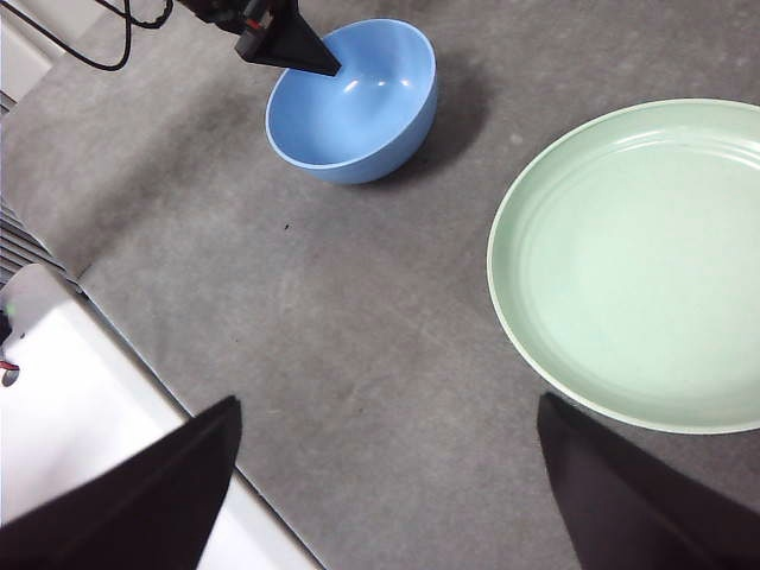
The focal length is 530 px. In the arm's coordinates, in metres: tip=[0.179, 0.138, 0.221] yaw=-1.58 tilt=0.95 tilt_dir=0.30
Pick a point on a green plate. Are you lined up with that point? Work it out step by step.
Green plate: pixel (624, 244)
Going straight down, the gripper lands at: (533, 515)
Gap right in the picture ≈ 0.074 m
Gap up in the picture ≈ 0.149 m
Picture right, in the arm's axes = (cos(yaw), sin(yaw)) = (cos(-1.58), sin(-1.58)) = (-0.009, -1.000)
Picture up, in the arm's axes = (-sin(yaw), cos(yaw)) = (1.000, -0.009)
Move = gap right · picture right + gap up · picture up = 0.074 · (-0.009, -1.000) + 0.149 · (1.000, -0.009) = (0.148, -0.075) m
Goal = tip + move = (0.179, 0.138) + (0.148, -0.075) = (0.327, 0.063) m
Length of the move = √(0.148² + (-0.075)²) = 0.166 m
Lined up (within 0.02 m)? 0.166 ≥ 0.02, so no
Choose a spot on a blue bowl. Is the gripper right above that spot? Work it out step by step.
Blue bowl: pixel (349, 127)
Going straight down, the gripper lands at: (533, 515)
Gap right in the picture ≈ -0.111 m
Gap up in the picture ≈ 0.300 m
Picture right, in the arm's axes = (cos(yaw), sin(yaw)) = (cos(-1.58), sin(-1.58)) = (-0.009, -1.000)
Picture up, in the arm's axes = (-sin(yaw), cos(yaw)) = (1.000, -0.009)
Move = gap right · picture right + gap up · picture up = -0.111 · (-0.009, -1.000) + 0.300 · (1.000, -0.009) = (0.301, 0.108) m
Goal = tip + move = (0.179, 0.138) + (0.301, 0.108) = (0.480, 0.246) m
Length of the move = √(0.301² + 0.108²) = 0.320 m
Lined up (within 0.02 m)? 0.320 ≥ 0.02, so no
